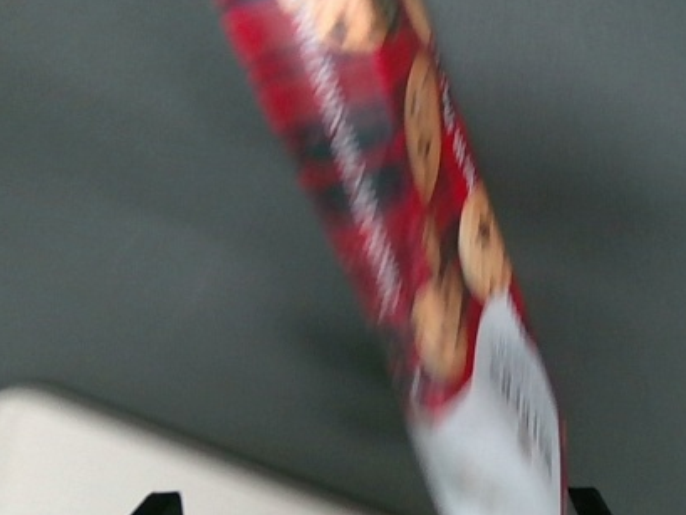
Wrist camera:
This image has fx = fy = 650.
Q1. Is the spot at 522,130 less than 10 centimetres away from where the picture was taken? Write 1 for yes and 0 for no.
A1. 0

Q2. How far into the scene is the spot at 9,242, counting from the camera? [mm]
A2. It's 317 millimetres away.

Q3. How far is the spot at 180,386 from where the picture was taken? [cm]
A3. It's 33.2 centimetres away.

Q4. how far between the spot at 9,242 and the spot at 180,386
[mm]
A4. Roughly 102 millimetres.

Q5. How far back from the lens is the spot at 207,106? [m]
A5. 0.277 metres or so.

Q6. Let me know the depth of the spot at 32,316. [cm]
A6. I'd say 33.0 centimetres.

